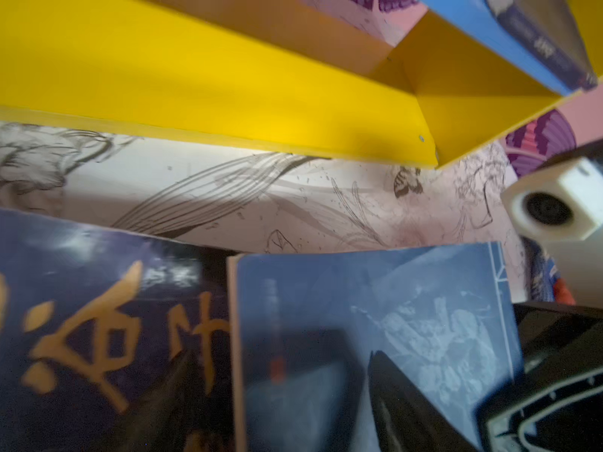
### What distance lies between the black book near (51, 333) and the tips of the gripper in inches?
About 3.0 in straight-line.

